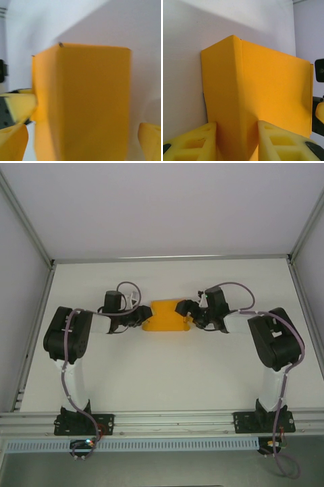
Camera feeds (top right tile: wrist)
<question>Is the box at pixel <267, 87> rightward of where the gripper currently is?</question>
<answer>Yes</answer>
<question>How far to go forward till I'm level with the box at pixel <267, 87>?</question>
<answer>Around 2.1 cm</answer>
